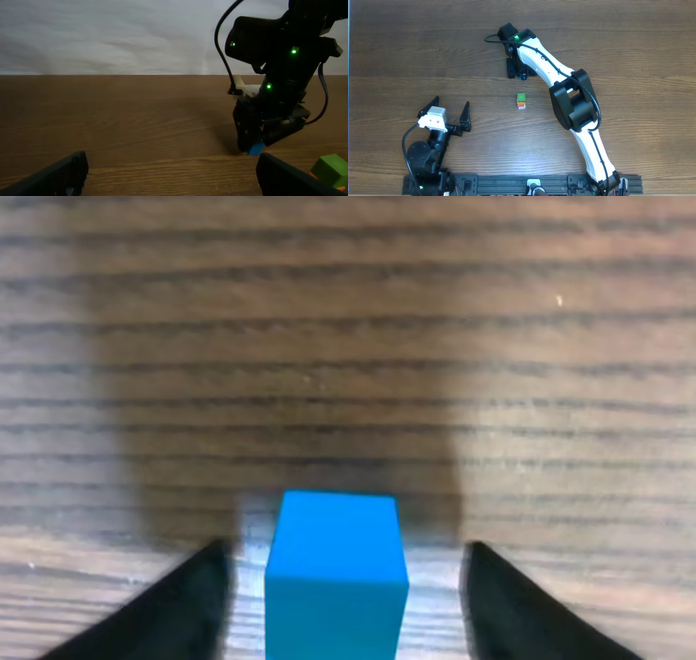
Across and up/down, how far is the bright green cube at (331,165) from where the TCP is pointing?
193 mm right and 96 mm down.
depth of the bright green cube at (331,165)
216 mm.
